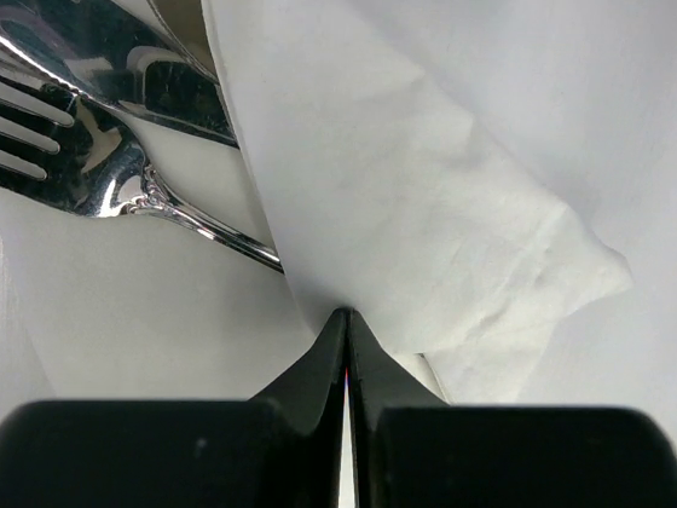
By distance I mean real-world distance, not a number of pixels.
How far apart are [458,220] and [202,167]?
0.256ft

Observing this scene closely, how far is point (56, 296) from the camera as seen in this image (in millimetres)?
123

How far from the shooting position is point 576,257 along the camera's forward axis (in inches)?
6.60

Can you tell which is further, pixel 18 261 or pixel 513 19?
pixel 513 19

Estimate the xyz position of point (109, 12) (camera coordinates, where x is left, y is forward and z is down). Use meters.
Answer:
(0.051, 0.109, -0.054)

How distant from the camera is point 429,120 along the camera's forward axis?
0.138 meters

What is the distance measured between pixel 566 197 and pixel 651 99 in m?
0.047

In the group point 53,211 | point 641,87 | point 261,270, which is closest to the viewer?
point 53,211

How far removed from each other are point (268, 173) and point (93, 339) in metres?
0.065

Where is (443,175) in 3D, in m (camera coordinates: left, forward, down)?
(-0.032, 0.144, -0.024)

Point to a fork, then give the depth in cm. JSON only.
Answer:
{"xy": [91, 161], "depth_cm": 11.6}

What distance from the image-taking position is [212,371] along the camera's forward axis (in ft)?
0.466

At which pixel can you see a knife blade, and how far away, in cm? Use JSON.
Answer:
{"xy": [99, 48], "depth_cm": 11.0}

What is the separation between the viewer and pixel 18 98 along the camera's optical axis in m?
0.108

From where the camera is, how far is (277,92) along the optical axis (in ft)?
0.406

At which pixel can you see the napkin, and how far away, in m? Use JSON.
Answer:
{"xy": [412, 217], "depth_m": 0.145}

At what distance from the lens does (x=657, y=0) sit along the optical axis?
156 millimetres

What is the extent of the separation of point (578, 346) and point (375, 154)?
12.2 cm

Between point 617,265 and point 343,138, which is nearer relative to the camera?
point 343,138

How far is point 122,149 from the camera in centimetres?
11.7
